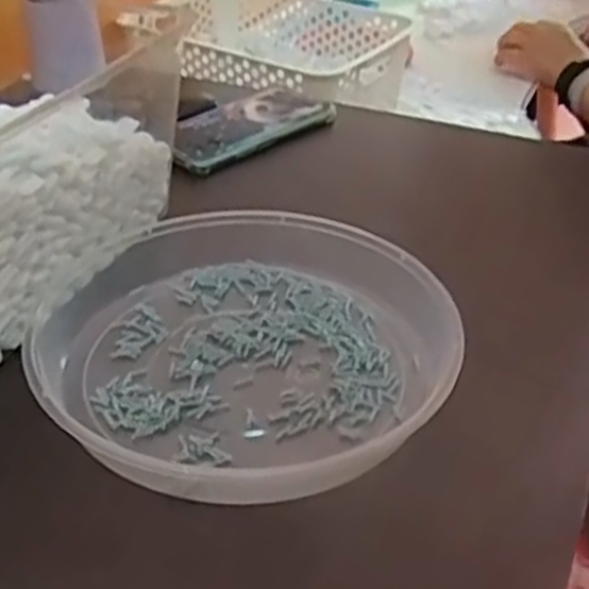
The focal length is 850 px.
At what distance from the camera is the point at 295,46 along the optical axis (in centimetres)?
111.3

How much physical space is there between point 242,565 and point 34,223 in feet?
0.745

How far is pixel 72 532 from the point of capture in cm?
40.1

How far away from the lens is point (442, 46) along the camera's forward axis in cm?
129.1

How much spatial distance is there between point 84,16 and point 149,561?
1.869 feet

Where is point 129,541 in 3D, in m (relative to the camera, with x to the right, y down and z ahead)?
(-0.077, 0.115, 0.390)

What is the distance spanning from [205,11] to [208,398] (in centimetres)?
81.6

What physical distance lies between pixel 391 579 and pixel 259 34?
0.895 meters

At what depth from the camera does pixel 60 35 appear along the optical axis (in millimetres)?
796

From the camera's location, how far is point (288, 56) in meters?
1.126

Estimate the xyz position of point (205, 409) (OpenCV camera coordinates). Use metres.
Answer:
(-0.049, 0.063, 0.461)

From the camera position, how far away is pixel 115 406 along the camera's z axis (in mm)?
460

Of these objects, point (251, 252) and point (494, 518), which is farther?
point (251, 252)

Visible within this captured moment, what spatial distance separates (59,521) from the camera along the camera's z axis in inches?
16.08

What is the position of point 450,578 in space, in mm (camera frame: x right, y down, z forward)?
(71, 129, 385)

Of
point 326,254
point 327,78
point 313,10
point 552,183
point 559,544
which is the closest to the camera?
point 559,544

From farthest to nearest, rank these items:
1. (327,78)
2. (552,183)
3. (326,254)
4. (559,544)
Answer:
(327,78), (552,183), (326,254), (559,544)

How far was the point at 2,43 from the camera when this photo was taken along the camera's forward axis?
87.6 cm

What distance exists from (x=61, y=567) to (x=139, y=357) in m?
0.146

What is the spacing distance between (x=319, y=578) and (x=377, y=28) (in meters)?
0.795

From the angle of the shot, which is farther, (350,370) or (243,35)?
(243,35)

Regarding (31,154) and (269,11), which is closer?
(31,154)

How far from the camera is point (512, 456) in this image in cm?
44.5
